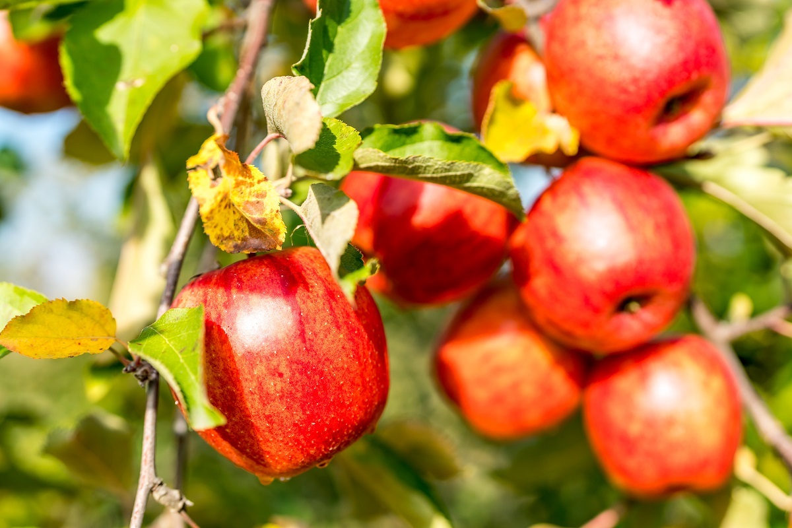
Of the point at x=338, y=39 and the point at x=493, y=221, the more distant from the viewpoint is the point at x=493, y=221.
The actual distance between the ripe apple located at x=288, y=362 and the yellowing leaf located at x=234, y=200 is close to 6 centimetres.
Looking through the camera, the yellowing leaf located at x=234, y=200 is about 34 centimetres away.
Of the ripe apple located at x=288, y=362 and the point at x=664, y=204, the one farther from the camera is the point at x=664, y=204.
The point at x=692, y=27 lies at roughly 45 centimetres from the camera.
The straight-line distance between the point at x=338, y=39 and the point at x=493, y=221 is 14 centimetres.
